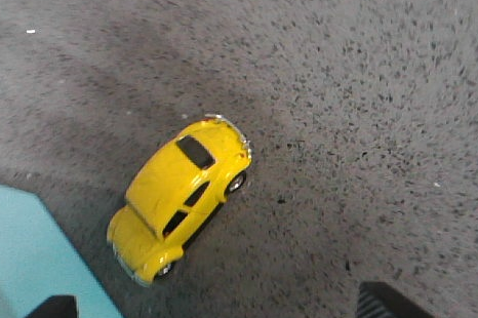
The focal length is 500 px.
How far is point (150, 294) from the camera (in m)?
0.321
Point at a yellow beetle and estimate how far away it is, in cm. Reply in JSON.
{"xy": [185, 183], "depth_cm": 27.6}
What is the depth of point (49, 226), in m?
0.344
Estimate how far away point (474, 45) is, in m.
0.253
